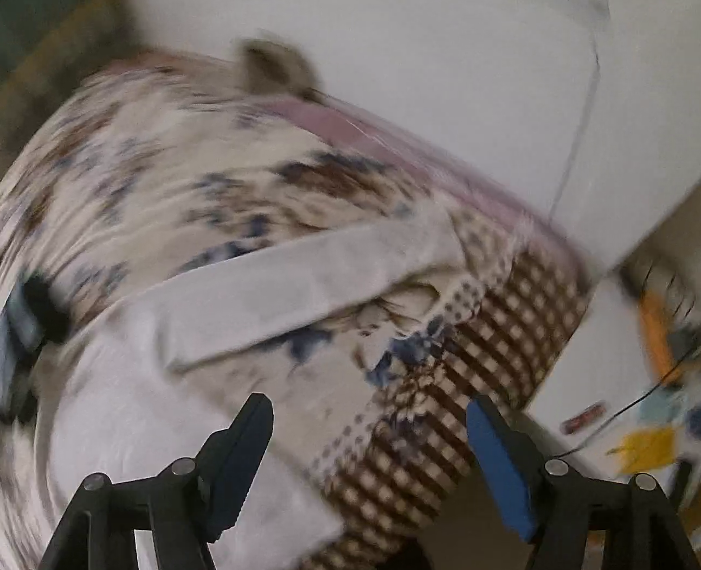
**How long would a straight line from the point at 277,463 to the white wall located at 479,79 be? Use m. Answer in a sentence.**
The segment joining the point at 277,463 and the white wall located at 479,79 has a length of 0.662m.

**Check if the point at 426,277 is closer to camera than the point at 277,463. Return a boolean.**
false

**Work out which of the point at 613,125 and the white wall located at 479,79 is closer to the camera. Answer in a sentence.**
The nearer to the camera, of the point at 613,125 and the white wall located at 479,79, is the point at 613,125.

